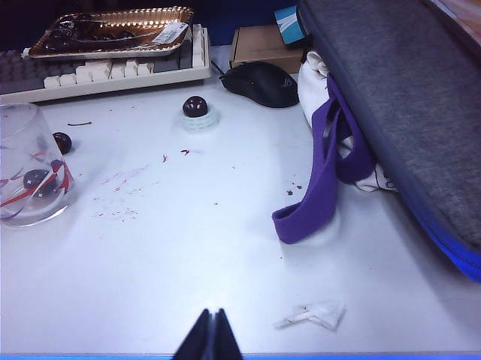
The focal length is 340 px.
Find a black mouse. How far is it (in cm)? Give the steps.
Location: (259, 82)
Endpoints: (254, 102), (255, 61)
Apparent size = sqrt((255 - 254)^2 + (102 - 61)^2) = 41 px
Real size ≈ 5.8 cm
Distance from the camera = focal length * real size / apparent size = 340 * 5.8 / 41 = 48.1 cm
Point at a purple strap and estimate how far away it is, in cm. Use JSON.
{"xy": [323, 188], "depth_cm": 26.4}
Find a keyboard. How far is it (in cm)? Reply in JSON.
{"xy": [113, 71], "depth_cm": 51.6}
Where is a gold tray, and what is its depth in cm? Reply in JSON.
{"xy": [113, 25], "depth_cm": 57.7}
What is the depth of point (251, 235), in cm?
28.2
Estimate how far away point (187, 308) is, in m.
0.23
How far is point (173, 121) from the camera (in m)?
0.45
